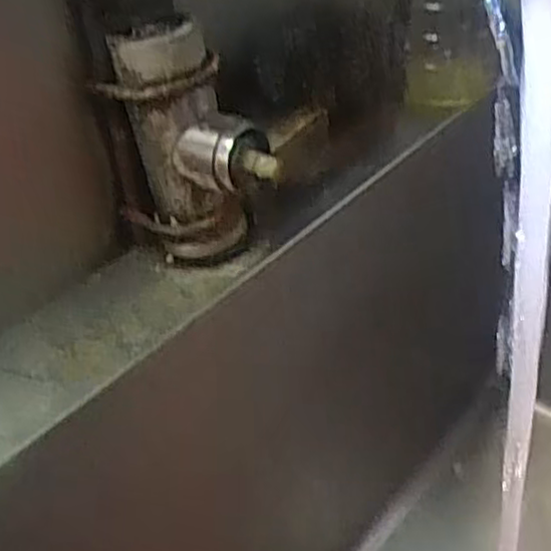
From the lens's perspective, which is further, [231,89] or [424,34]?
[424,34]

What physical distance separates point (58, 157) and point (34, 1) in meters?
0.147

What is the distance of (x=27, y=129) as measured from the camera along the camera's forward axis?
1.784 feet

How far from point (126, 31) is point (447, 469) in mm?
568

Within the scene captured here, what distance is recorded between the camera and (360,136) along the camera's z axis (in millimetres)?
472

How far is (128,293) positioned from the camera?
39.1cm

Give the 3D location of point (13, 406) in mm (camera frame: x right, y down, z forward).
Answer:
(-123, 62, 339)

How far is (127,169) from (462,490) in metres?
0.533

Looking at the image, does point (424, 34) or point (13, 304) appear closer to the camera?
point (424, 34)

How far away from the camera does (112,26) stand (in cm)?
35.2

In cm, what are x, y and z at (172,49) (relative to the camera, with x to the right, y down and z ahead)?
(-4.7, -10.3, 33.9)

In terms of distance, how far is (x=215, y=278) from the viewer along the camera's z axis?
1.299 feet

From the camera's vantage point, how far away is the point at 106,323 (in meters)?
0.375

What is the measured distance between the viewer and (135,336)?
36.6 centimetres

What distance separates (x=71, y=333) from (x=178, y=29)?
159 mm

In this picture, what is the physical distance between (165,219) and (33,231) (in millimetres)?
264

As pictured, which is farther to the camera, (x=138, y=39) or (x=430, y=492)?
(x=430, y=492)

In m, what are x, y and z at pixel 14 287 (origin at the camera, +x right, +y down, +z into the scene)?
(-0.235, 0.012, 0.659)

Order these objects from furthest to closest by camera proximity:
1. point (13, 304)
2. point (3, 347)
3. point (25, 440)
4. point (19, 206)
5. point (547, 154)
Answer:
point (13, 304)
point (19, 206)
point (3, 347)
point (25, 440)
point (547, 154)

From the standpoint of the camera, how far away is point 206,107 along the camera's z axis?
0.360m

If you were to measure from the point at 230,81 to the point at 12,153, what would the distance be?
23.1 centimetres

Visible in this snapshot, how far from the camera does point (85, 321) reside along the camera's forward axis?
1.242ft

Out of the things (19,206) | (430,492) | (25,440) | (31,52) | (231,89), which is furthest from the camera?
(430,492)
